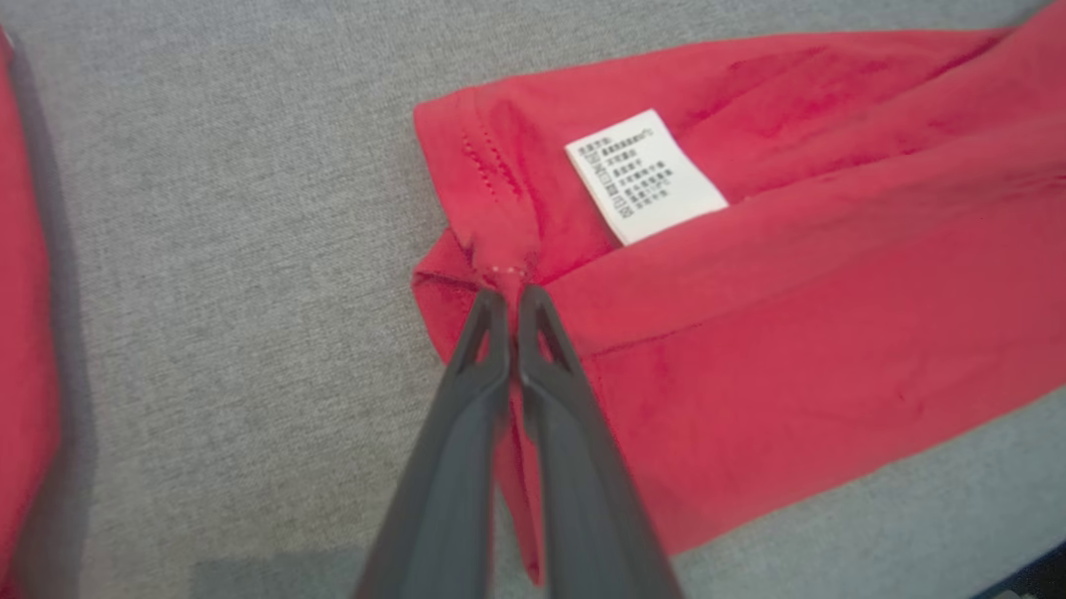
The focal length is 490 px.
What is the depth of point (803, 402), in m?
0.137
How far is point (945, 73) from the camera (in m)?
0.148
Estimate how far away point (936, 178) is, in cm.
13.2
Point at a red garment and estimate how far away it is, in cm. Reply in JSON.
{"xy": [914, 280], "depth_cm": 14.6}
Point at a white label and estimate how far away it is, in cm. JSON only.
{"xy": [649, 188], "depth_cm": 12.0}
